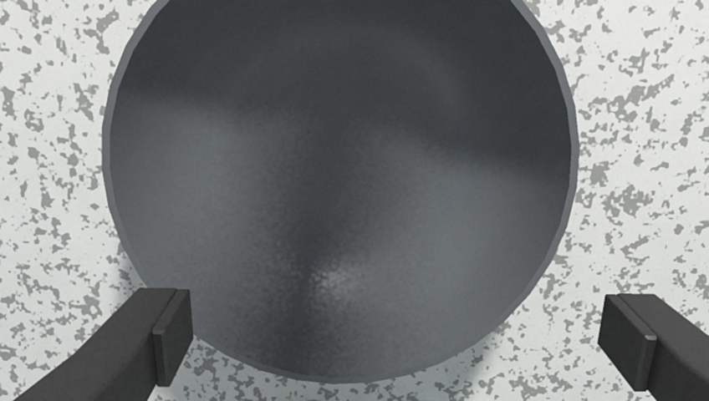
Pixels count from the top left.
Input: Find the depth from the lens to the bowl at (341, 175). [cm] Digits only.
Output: 26.4
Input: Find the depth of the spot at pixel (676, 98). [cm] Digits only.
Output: 25.9
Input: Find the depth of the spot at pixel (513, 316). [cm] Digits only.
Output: 28.9
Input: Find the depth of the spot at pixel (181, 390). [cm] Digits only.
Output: 30.0
